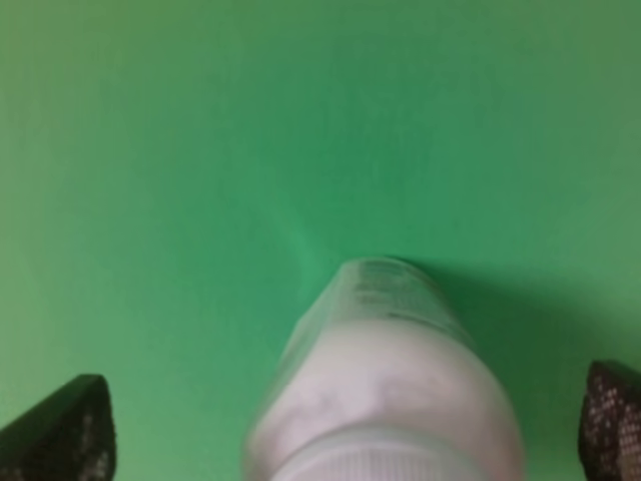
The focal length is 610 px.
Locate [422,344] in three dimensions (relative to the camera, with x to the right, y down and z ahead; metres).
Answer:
(0.021, 0.021, 0.126)

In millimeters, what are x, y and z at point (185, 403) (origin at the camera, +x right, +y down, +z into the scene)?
(-56, 66, 252)

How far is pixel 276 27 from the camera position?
237mm

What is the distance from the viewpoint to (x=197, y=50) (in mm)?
240

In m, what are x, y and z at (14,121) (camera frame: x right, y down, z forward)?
(-0.124, -0.048, 0.248)

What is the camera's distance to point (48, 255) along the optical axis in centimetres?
25.1

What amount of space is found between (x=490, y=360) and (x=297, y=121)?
120 mm

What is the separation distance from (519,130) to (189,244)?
136mm

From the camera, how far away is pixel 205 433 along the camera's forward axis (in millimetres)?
252

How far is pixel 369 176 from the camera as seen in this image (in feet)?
0.782

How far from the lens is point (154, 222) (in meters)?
0.247

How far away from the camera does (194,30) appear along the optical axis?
239 millimetres

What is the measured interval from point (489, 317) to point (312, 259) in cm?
7.2

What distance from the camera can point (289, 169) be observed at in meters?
0.241

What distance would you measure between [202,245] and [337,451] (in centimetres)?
16.3

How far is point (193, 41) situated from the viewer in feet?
0.786

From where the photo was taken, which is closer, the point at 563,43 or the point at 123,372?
the point at 563,43

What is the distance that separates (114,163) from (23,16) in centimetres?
6.8

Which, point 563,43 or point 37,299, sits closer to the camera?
point 563,43

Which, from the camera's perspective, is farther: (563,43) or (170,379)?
(170,379)

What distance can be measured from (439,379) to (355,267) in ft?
0.344
